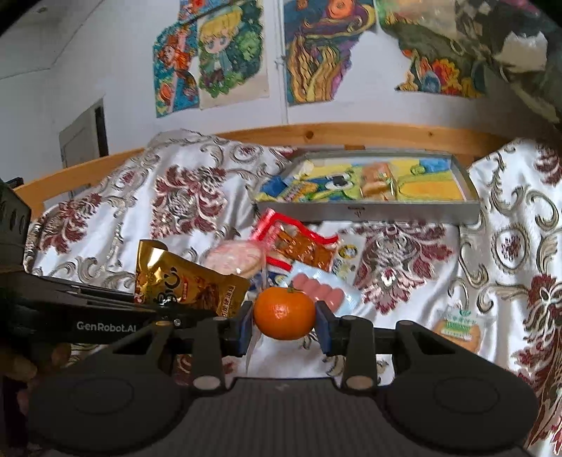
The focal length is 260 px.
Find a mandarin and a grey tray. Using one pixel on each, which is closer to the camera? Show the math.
Mandarin: pixel (283, 313), depth ≈ 12.5 cm
Grey tray: pixel (457, 213), depth ≈ 29.5 cm
Comparison: 12.5 < 29.5
Closer to the camera: mandarin
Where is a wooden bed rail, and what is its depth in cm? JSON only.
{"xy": [469, 145], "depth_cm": 42.8}
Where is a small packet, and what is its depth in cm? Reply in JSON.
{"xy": [164, 276], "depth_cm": 16.7}
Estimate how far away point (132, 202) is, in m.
0.415
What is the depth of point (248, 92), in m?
0.667
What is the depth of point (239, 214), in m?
0.446
